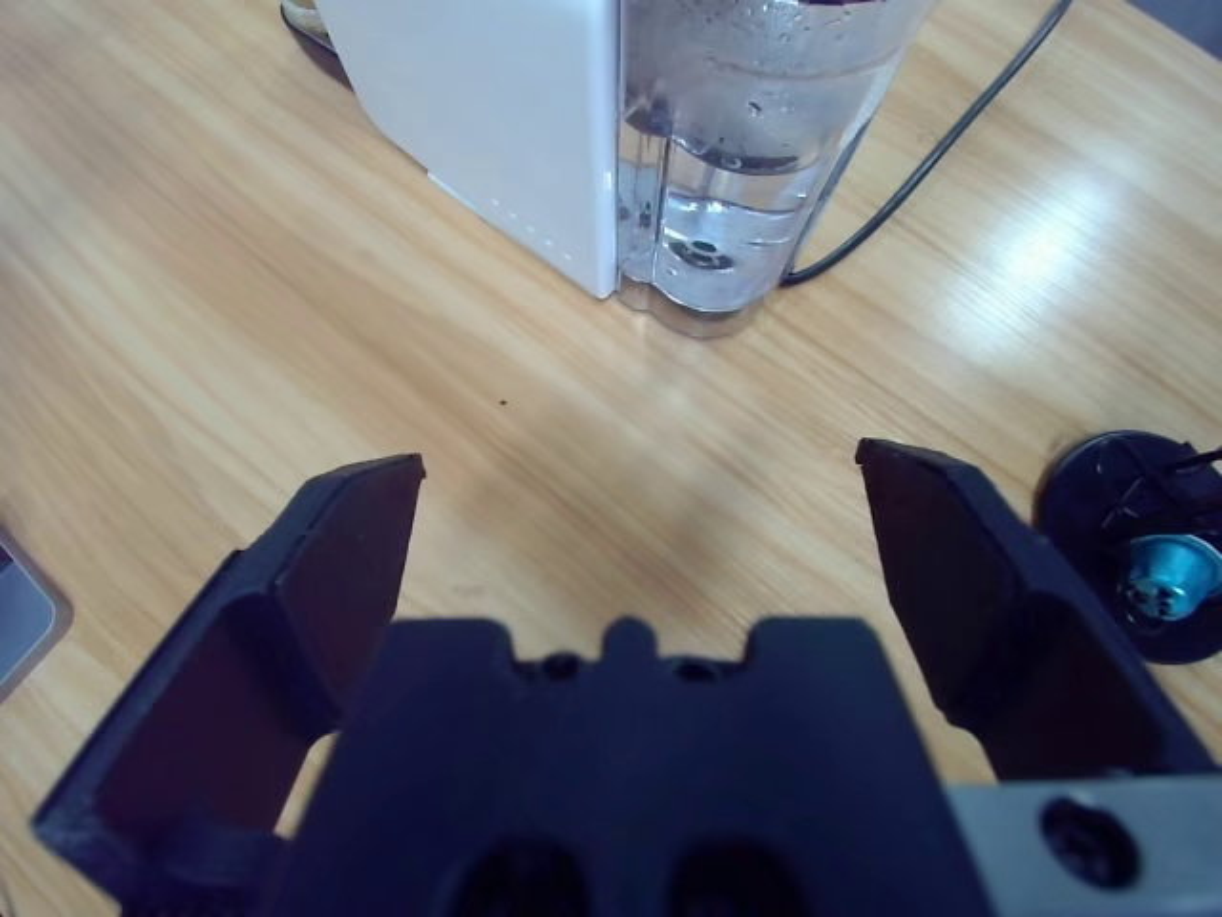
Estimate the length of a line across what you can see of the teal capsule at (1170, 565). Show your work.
True size ≈ 3.5 cm
Opposite edges: (1170, 535), (1170, 621)
Size in pixels = 621 - 535 = 86 px
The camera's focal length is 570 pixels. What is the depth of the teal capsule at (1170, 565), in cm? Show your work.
Distance = focal length × true size / size in pixels = 570 × 3.5 / 86 = 23.2 cm
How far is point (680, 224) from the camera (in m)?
0.22
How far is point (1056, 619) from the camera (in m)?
0.07
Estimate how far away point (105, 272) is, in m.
0.29
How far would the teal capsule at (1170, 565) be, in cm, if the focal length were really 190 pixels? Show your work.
Distance = focal length × true size / size in pixels = 190 × 3.5 / 86 = 7.7 cm
